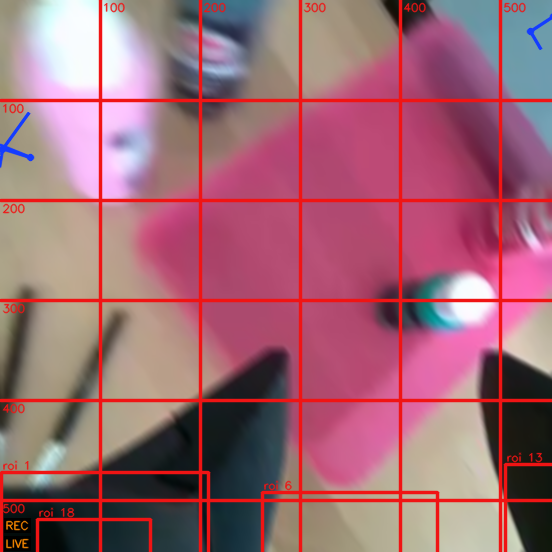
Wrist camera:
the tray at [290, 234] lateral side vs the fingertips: left
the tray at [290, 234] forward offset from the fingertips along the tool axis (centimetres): 27.2
